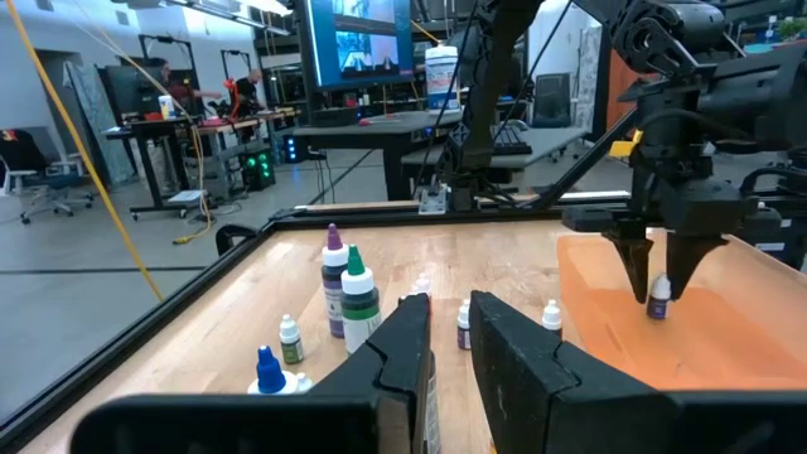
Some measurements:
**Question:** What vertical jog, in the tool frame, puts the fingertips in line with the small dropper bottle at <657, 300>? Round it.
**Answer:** 0.15 metres down

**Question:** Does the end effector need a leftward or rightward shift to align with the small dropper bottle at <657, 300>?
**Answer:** right

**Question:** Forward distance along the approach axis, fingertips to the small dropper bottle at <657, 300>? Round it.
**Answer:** 0.27 metres

